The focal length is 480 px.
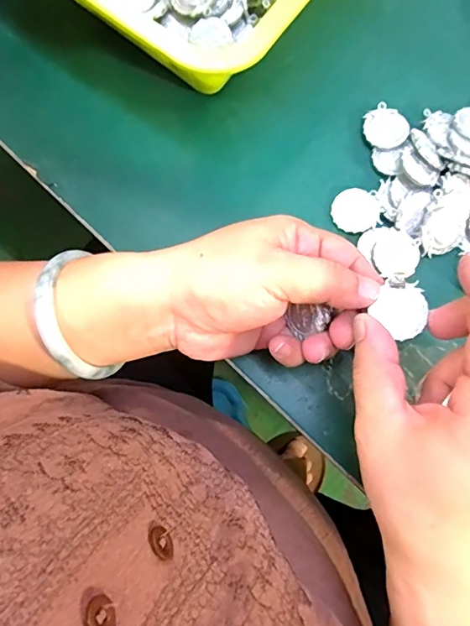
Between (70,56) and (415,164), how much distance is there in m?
0.242

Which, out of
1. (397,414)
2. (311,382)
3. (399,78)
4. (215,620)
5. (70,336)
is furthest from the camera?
(399,78)

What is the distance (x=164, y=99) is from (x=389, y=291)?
0.658ft

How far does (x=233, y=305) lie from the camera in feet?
0.701

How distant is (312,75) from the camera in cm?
32.3

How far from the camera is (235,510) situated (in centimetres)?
21.7

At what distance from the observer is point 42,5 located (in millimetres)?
337

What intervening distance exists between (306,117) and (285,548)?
0.873 ft

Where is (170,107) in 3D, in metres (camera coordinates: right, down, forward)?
(-0.043, -0.137, 0.321)

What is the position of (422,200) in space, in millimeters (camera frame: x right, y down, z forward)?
(111, -66, 286)

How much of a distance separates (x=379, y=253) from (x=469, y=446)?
0.467ft

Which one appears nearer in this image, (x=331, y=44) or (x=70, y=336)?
(x=70, y=336)

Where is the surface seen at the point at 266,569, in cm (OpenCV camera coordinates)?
(1.3, 10.8, 20.3)

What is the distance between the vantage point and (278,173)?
1.004ft

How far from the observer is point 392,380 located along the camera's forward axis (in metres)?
0.210

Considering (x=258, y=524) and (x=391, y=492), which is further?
(x=258, y=524)

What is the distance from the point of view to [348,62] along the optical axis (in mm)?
323

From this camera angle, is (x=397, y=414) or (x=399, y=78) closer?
(x=397, y=414)

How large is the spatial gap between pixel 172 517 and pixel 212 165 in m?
0.212

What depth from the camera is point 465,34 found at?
0.324 m

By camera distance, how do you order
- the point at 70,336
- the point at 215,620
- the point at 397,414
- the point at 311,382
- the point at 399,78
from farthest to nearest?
the point at 399,78, the point at 311,382, the point at 70,336, the point at 397,414, the point at 215,620

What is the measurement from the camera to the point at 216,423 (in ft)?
1.196

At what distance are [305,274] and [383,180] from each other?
123 millimetres
